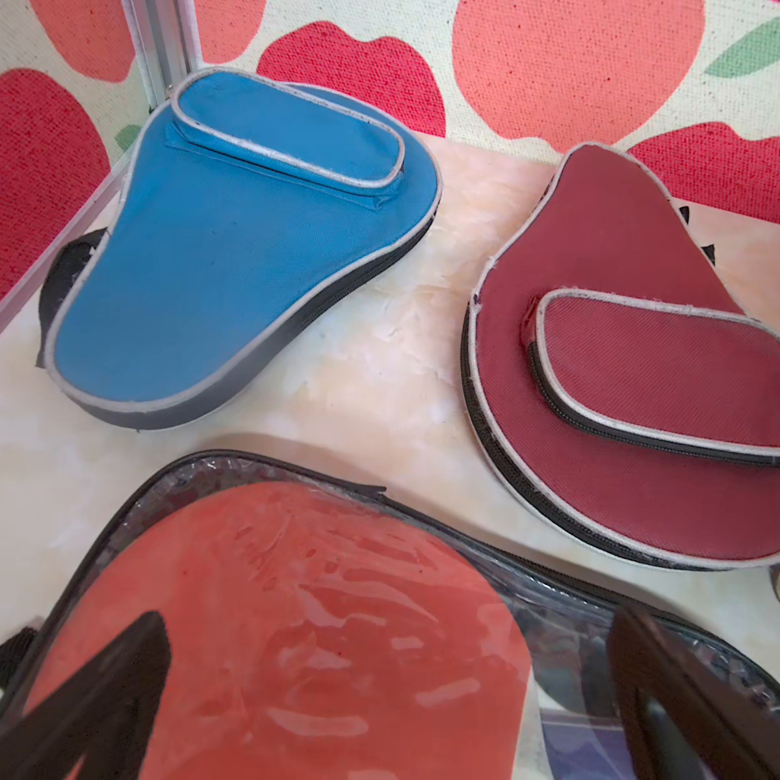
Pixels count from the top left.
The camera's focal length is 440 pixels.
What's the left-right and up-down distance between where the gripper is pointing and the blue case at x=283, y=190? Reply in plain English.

In the plane perpendicular to the gripper's axis, the tool must move to align with the blue case at x=283, y=190 by 0.058 m to the left and 0.067 m up.

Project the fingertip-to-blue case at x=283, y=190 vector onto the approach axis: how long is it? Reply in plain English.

The gripper's remaining advance to be level with the blue case at x=283, y=190 is 0.216 m.

